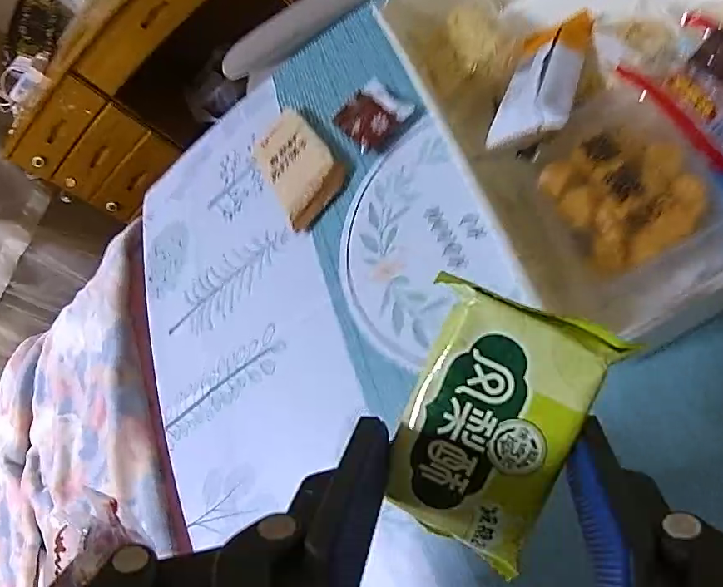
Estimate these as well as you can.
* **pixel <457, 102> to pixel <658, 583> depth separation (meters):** 0.251
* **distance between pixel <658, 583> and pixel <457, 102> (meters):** 0.302
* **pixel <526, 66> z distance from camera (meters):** 0.259
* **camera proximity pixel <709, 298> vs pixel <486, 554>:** pixel <486, 554>
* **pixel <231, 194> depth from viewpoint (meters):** 0.479
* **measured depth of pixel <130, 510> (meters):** 0.606
